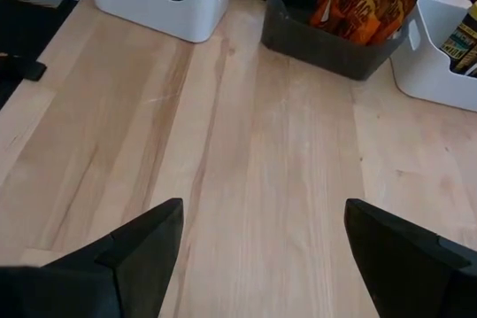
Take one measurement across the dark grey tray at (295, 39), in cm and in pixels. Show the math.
Physical size ≈ 18.2 cm
Edges: (264, 22), (390, 54)
Size in the image = √((390 − 264)² + (54 − 22)²) = 130 px
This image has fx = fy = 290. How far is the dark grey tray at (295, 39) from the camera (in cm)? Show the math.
Depth = focal length × physical size / size in the image = 290 × 18.2 / 130 = 40.6 cm
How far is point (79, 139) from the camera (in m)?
0.308
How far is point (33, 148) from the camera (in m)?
0.295
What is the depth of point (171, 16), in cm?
39.6
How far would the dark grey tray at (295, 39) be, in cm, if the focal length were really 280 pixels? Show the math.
Depth = focal length × physical size / size in the image = 280 × 18.2 / 130 = 39.2 cm
